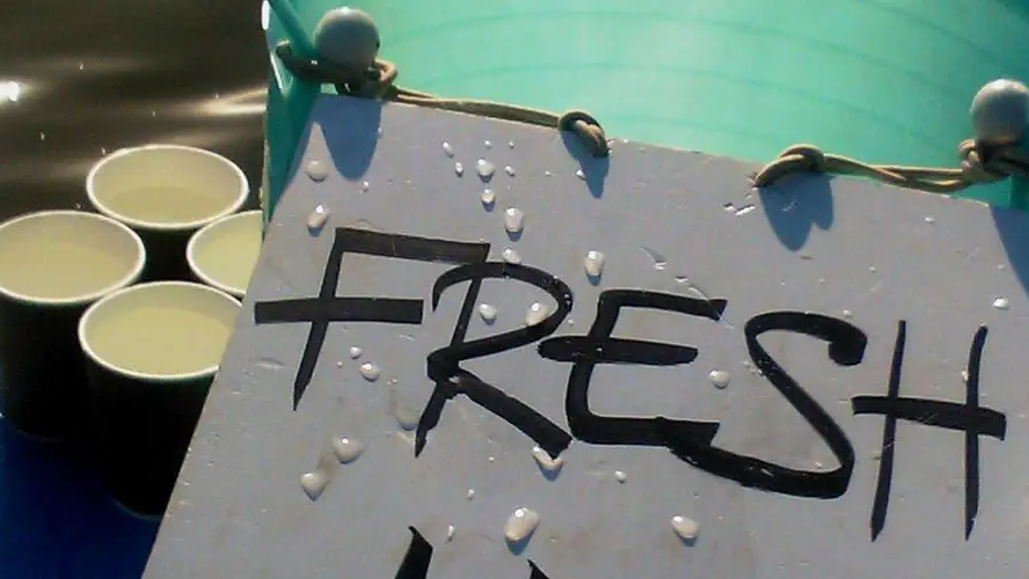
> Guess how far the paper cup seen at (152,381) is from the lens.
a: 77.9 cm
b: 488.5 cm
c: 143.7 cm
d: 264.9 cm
a
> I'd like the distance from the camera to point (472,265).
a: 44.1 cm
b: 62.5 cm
b
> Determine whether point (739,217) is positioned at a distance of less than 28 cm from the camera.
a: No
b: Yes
a
